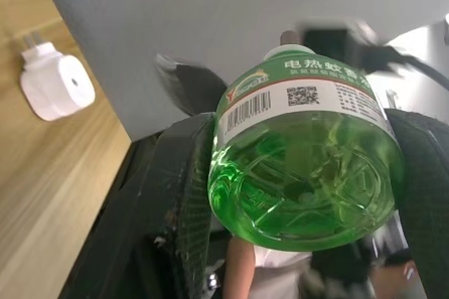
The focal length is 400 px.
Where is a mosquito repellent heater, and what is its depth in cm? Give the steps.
Position in the image: (57, 85)
Edges: (21, 88), (78, 59)
Size in pixels = √((78 − 21)² + (88 − 59)²) = 64 px
Actual size ≈ 6.0 cm
Depth = focal length × actual size / size in pixels = 400 × 6.0 / 64 = 37.5 cm
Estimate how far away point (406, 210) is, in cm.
8.6
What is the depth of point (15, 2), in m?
0.412
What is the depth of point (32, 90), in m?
0.363
